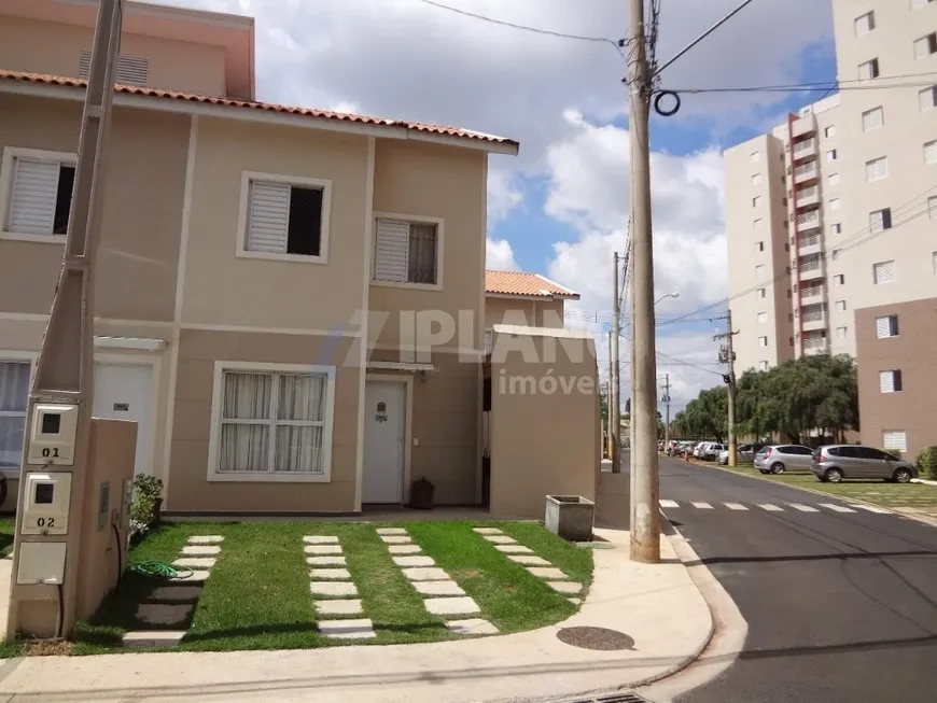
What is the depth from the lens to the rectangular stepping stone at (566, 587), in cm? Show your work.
Edges: (546, 583), (582, 585)
Actual size parallel to the image plane ≈ 38.9 cm
Size in pixels = sqrt((582 - 546)^2 + (585 - 583)^2) = 36 px
Focal length ≈ 680 px
Depth = focal length * actual size / size in pixels = 680 * 38.9 / 36 = 734.8 cm
